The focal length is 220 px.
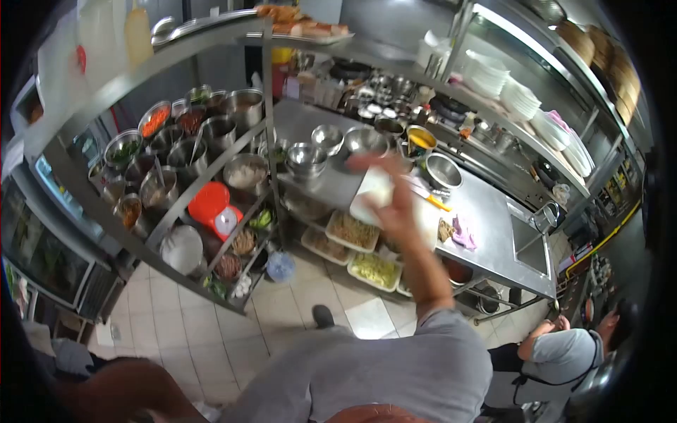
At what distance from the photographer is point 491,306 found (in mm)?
1177

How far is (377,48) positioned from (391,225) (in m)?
2.094

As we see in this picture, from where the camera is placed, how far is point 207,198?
2.323ft

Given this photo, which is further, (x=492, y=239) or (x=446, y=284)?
(x=492, y=239)

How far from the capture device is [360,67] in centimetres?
190.5

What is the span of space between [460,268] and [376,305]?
2.243 ft

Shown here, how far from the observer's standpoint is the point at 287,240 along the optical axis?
1.599 metres

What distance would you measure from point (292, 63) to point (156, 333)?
2919 millimetres

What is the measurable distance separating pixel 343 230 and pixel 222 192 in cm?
62.8

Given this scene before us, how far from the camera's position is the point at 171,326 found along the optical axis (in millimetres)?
1099

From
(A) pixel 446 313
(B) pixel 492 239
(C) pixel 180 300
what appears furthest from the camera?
(C) pixel 180 300

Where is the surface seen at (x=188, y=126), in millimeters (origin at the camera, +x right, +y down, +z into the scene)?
(-416, -220, 515)

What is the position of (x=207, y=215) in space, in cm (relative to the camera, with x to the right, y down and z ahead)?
(-44.3, 5.2, 69.7)

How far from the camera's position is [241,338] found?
117.8cm

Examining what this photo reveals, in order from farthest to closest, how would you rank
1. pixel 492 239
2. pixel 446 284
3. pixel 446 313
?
pixel 492 239
pixel 446 284
pixel 446 313

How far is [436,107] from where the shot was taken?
5.653ft

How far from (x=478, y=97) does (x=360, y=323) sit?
4.979 ft

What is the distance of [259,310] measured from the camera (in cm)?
132.8

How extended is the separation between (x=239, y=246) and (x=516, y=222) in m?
1.763

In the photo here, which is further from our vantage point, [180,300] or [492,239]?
[180,300]

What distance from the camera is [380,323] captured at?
4.483 feet

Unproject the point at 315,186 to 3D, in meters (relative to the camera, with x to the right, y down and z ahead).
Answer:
(-0.061, -0.066, 0.999)
